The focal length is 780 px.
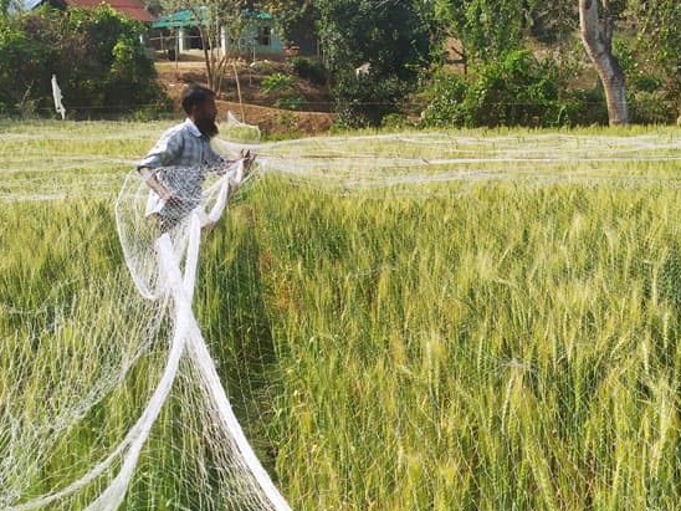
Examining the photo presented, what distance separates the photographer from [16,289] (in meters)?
3.01

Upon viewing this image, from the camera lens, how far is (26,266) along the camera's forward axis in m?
3.12

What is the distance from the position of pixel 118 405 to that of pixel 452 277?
1092mm

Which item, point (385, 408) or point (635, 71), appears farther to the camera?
point (635, 71)

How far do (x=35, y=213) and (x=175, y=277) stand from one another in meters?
2.29

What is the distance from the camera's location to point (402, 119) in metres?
16.1

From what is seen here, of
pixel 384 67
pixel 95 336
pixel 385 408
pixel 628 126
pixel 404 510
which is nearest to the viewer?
pixel 404 510

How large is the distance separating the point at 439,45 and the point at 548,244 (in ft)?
49.3

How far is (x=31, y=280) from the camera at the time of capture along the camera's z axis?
298 cm

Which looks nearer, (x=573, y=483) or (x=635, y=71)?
(x=573, y=483)

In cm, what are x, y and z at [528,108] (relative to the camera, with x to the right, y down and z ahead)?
(334, -260, 1353)

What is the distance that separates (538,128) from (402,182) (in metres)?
8.57

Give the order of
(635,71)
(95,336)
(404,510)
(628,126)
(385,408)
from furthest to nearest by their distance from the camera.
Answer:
(635,71), (628,126), (95,336), (385,408), (404,510)

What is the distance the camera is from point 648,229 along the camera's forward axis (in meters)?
2.98

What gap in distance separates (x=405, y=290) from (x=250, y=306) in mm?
856

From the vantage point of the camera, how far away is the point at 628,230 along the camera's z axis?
2868mm

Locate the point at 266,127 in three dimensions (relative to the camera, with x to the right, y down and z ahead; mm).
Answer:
(-1550, -2736, 16902)

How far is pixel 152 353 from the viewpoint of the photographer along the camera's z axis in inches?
89.2

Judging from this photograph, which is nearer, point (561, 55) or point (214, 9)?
point (561, 55)

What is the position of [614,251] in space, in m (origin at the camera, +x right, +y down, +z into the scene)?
(0.93, -0.01, 2.57)

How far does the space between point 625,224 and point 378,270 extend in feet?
3.31

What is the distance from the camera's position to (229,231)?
366cm

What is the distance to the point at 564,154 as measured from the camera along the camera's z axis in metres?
5.93
